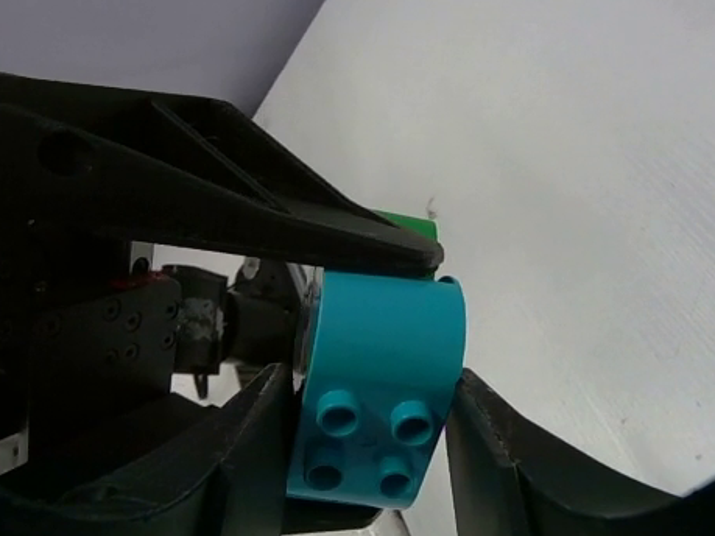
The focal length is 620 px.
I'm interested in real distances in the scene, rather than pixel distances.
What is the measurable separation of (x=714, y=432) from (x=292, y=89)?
0.477 m

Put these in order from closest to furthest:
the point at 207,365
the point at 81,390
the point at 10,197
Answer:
the point at 10,197 → the point at 81,390 → the point at 207,365

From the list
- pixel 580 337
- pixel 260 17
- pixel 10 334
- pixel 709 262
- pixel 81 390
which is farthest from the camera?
pixel 260 17

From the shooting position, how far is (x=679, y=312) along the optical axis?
0.980ft

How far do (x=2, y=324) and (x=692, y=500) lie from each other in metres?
0.144

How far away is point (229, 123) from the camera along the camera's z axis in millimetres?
162

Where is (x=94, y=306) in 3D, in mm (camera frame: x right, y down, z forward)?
(-68, 10, 158)

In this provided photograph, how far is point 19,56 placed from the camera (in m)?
0.596

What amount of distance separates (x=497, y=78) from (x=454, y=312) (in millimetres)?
325

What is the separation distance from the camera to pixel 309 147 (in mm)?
572

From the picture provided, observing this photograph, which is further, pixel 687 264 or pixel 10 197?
pixel 687 264

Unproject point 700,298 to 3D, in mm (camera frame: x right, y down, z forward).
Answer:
(167, 15, 293)

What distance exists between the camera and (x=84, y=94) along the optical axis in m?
0.137

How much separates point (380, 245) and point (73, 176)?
6.1 cm

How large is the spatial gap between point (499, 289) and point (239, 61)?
0.433m

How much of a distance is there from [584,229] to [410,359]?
25.5 cm

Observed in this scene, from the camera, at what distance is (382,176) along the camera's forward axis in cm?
48.7

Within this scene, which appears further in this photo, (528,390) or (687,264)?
(528,390)

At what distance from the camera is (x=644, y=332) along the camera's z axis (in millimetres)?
310

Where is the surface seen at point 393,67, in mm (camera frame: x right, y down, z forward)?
(29, -161, 500)

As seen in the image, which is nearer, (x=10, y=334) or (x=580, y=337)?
(x=10, y=334)

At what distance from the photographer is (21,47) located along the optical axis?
59.0cm

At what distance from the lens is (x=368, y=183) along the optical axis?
0.498 meters
